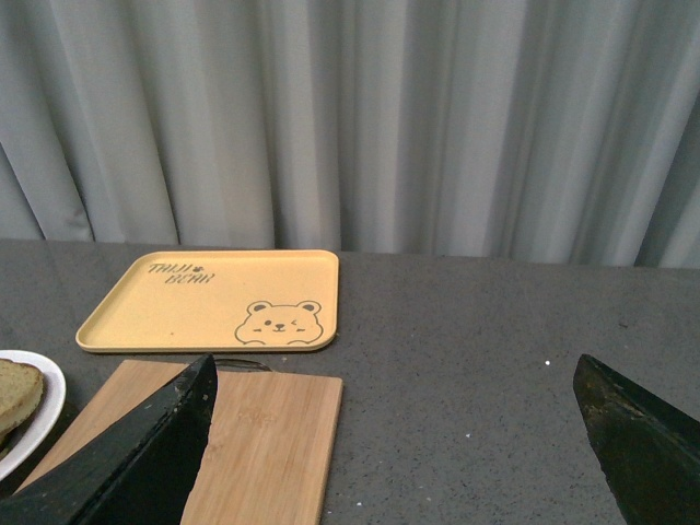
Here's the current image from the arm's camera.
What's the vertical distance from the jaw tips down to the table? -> ~26.9 cm.
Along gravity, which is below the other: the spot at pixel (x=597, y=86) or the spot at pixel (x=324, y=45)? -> The spot at pixel (x=597, y=86).
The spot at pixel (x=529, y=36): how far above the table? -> ~31.8 cm.
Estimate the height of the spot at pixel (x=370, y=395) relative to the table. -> ~0.0 cm.
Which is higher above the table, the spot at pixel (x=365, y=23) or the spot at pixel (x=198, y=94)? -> The spot at pixel (x=365, y=23).
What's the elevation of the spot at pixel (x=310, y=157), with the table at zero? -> ~15.9 cm.
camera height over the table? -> ~33.8 cm.
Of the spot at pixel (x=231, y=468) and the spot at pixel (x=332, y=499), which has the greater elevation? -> The spot at pixel (x=231, y=468).
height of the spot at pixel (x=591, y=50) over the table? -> ~30.3 cm.
